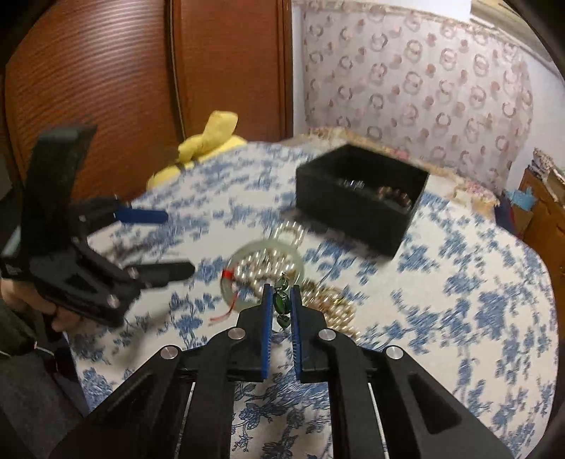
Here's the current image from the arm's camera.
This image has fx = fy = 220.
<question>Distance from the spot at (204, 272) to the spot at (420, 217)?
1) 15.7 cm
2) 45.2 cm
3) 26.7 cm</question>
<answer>3</answer>
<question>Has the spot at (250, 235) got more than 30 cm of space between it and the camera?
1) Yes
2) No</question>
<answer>2</answer>
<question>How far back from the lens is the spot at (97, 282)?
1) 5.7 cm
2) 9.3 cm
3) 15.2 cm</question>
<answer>2</answer>
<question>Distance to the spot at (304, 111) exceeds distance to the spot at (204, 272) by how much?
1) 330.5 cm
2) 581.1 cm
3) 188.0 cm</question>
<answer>3</answer>
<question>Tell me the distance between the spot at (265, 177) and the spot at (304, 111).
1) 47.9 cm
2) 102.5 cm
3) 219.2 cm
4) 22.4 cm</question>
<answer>3</answer>
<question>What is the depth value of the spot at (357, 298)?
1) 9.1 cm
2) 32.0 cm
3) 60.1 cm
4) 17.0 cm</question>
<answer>4</answer>
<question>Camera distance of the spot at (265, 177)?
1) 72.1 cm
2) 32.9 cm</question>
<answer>2</answer>
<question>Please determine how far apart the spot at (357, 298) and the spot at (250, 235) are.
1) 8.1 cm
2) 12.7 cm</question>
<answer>2</answer>
